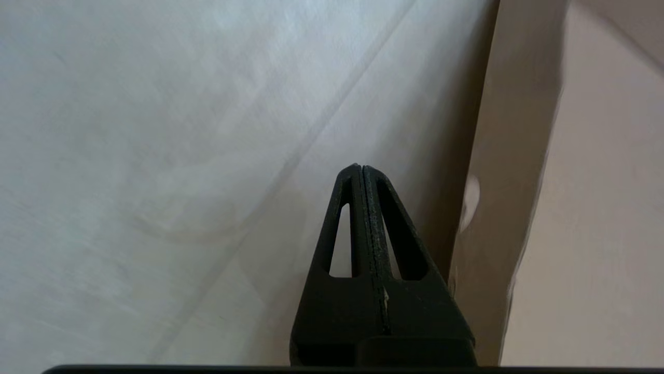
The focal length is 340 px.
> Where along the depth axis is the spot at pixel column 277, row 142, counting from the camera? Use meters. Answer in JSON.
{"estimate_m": 0.180}
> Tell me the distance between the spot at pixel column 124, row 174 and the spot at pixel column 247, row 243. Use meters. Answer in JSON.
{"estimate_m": 0.071}
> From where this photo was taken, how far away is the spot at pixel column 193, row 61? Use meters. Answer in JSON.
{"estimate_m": 0.168}
